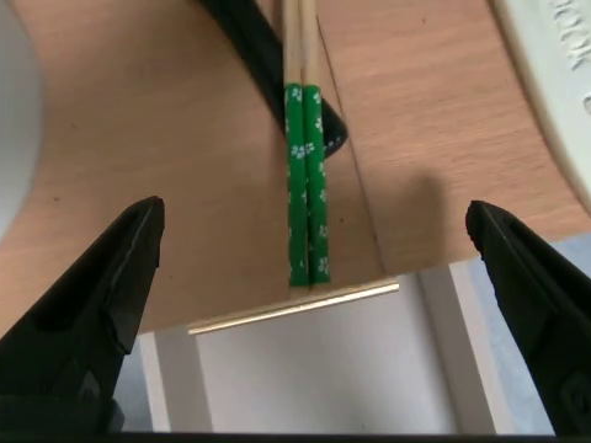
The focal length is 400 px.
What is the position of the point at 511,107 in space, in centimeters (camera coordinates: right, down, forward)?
(10.6, -5.6, 19.6)

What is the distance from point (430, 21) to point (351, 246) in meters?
0.130

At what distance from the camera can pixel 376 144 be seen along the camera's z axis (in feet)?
0.651

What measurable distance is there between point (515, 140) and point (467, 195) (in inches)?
1.42

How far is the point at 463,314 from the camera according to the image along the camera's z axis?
44.8 centimetres

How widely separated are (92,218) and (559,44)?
241 millimetres

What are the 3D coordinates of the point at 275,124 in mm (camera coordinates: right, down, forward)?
(-10, -49, 202)

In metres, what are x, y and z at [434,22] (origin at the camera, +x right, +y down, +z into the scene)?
(0.074, -0.106, 0.212)

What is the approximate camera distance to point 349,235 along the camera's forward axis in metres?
0.188

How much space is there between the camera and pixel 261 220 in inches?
7.56

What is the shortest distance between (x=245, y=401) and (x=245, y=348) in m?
0.069

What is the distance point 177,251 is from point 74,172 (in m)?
0.068

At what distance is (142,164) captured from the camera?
7.86 inches

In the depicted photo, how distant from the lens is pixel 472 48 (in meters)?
0.205

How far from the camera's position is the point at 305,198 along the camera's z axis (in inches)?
6.83

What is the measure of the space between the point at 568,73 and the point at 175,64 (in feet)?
0.634

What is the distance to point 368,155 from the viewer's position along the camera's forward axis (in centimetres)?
19.7

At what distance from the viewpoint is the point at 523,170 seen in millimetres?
190
